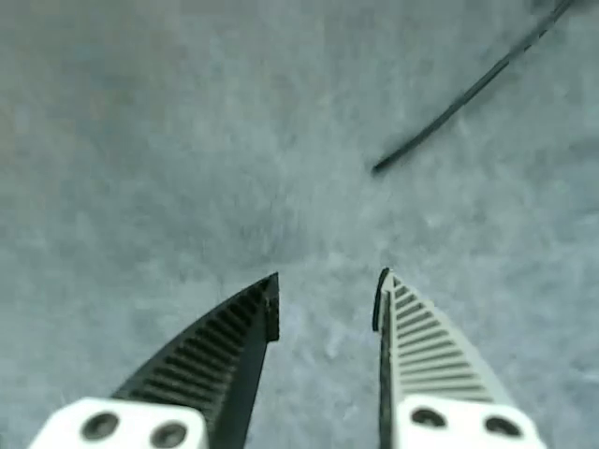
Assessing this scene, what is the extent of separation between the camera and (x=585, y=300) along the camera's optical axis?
0.162 meters

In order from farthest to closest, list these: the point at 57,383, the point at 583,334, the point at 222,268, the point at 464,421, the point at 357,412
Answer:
1. the point at 57,383
2. the point at 222,268
3. the point at 357,412
4. the point at 583,334
5. the point at 464,421

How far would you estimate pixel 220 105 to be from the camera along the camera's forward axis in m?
0.206

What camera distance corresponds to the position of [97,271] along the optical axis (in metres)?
0.228

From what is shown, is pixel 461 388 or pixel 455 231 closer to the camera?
pixel 461 388

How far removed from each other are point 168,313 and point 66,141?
111 mm

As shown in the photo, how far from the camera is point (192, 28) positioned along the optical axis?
0.209 meters

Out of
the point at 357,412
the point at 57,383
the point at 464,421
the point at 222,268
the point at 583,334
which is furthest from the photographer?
the point at 57,383

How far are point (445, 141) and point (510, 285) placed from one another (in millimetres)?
64

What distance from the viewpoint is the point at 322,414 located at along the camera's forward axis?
0.628ft

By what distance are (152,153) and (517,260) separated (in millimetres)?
177

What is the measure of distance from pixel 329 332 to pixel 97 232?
135 millimetres

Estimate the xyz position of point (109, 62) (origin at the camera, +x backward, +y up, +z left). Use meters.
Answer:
(-0.224, 0.086, 0.101)

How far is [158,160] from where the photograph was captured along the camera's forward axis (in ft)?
0.710

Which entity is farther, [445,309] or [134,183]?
[134,183]

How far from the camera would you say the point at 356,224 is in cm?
18.8

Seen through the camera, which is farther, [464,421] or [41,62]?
[41,62]

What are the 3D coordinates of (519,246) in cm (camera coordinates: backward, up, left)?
(-16.9, -0.9, -8.8)

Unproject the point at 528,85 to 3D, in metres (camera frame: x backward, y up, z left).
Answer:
(-0.168, 0.055, -0.090)

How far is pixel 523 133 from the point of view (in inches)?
6.63

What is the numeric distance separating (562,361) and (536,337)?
0.012 metres

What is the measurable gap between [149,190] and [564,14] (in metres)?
0.199

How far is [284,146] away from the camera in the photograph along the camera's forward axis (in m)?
0.197
